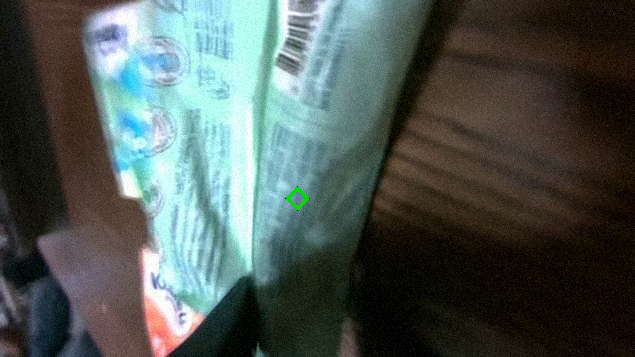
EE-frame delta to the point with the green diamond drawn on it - Left by 0.4 centimetres, up by 3.3 centimetres, back by 0.2 centimetres
